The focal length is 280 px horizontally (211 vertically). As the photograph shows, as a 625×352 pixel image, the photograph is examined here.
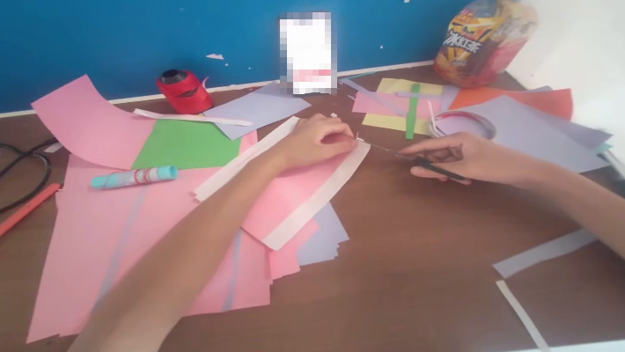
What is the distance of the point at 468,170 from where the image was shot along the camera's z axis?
300mm

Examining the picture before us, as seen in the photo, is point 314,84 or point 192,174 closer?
point 192,174

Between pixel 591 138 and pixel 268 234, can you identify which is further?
pixel 591 138

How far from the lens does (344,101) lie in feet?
1.48

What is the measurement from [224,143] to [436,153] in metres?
0.30

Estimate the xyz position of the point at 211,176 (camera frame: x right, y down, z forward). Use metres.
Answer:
(-0.139, 0.000, 0.377)

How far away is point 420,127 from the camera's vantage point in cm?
41.0

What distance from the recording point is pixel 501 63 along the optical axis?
384 mm

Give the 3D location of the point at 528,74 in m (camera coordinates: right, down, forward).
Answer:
(0.338, -0.209, 0.419)

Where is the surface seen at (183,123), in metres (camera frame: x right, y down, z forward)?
(-0.217, -0.114, 0.437)

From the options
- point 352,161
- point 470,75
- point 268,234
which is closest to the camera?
point 268,234

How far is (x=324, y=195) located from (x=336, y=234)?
61 mm

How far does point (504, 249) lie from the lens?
0.32 m

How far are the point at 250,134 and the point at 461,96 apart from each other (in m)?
0.35

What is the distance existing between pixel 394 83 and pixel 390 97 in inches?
1.85

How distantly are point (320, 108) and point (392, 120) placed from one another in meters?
0.12

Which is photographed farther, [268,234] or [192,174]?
[192,174]

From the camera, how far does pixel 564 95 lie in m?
0.38

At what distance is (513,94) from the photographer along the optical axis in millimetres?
419

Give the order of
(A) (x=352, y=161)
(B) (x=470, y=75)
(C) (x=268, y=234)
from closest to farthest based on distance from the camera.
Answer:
(C) (x=268, y=234), (A) (x=352, y=161), (B) (x=470, y=75)

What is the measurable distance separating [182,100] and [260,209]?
258 mm

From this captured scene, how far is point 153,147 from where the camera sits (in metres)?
0.41

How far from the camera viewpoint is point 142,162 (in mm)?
398
